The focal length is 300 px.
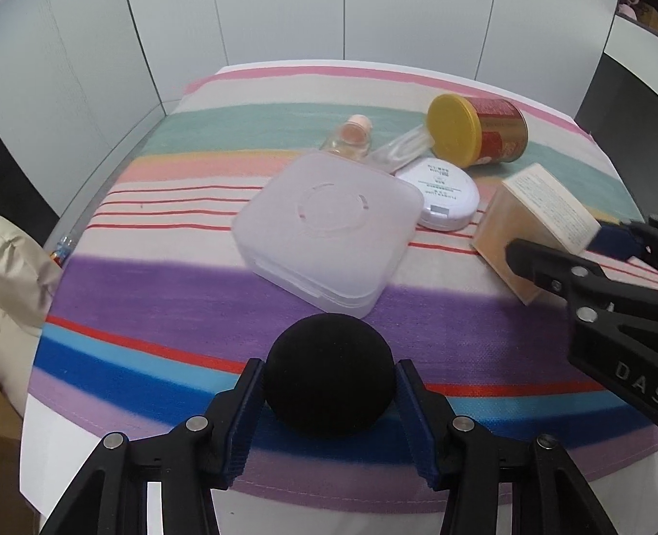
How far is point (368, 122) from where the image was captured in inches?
7.93

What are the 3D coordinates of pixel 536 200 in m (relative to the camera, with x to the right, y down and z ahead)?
(0.099, -0.034, 0.115)

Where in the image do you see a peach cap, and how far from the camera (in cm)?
(360, 121), 19.8 cm

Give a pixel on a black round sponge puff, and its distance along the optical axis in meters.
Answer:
(329, 371), 0.106 meters

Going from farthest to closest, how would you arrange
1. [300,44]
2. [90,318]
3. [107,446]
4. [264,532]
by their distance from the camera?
[300,44] > [90,318] > [264,532] > [107,446]

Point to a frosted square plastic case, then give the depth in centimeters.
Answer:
[328,231], 13.9 centimeters

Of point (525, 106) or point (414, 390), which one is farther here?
point (525, 106)

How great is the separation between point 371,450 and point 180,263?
144 mm

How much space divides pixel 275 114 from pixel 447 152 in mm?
157

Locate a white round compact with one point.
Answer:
(441,192)

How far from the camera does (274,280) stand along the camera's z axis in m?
0.15

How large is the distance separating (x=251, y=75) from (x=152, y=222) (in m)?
0.25

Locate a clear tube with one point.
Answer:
[403,151]

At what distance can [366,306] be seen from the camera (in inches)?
5.20

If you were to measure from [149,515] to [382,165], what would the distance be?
234 millimetres

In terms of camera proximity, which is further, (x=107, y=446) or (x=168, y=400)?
(x=168, y=400)

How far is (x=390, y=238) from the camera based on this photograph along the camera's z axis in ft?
0.45

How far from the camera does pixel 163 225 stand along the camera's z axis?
0.18 meters

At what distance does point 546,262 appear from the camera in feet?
0.34

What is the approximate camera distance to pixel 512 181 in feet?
0.39

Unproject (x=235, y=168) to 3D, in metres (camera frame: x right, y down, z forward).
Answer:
(-0.069, -0.075, 0.205)

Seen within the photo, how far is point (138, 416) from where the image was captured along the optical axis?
11.4 cm

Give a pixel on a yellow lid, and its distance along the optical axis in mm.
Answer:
(475, 129), 161 mm
